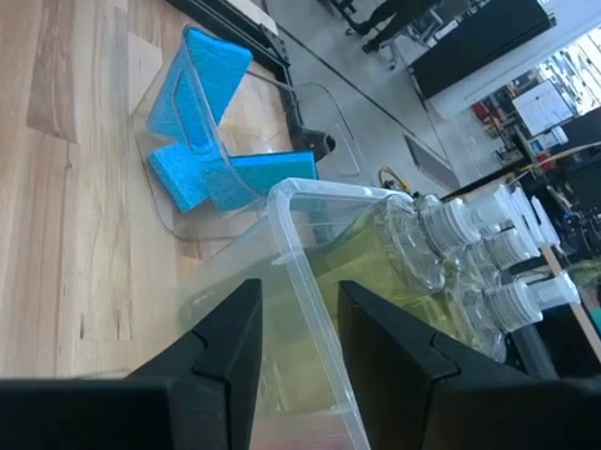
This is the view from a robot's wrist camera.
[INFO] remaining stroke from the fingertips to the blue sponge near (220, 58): 12 in.
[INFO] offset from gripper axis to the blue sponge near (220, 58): Left by 2 in / up by 3 in.
